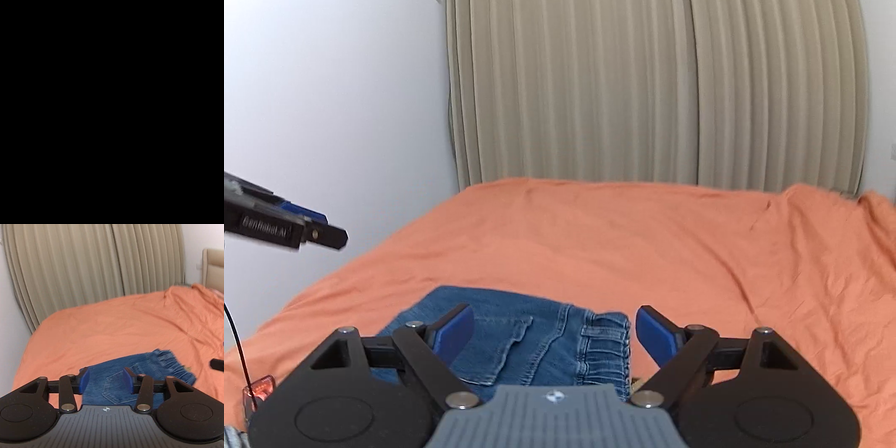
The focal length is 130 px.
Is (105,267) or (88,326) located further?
(105,267)

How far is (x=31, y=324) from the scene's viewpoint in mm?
1572

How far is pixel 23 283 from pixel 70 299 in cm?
71.9

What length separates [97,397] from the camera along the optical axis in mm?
309

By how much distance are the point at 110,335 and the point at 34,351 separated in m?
0.392

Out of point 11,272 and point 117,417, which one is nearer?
point 117,417

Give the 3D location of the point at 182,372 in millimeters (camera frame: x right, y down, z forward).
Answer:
(210, 104, 328)

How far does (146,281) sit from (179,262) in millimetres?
662

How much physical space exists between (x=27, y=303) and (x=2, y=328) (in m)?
0.600

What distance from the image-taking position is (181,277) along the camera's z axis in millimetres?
1693

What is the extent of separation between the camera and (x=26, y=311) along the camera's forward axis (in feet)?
4.854

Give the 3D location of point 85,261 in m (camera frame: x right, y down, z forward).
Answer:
(-0.324, -0.938, 1.410)

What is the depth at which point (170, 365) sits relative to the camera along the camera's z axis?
13.98 inches

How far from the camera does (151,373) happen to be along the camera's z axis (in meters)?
0.349

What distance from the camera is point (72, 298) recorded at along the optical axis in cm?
159.4

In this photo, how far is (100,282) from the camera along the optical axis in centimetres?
157.5

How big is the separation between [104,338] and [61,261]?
4.448 feet

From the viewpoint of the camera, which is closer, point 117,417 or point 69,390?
point 117,417

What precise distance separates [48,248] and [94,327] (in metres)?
1.402

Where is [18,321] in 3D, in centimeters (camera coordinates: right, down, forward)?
(-119.2, -20.7, 133.0)

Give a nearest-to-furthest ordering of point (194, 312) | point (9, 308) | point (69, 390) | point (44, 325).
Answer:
1. point (69, 390)
2. point (194, 312)
3. point (44, 325)
4. point (9, 308)

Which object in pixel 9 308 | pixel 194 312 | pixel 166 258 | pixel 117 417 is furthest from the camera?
pixel 166 258

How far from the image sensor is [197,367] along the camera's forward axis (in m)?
0.372
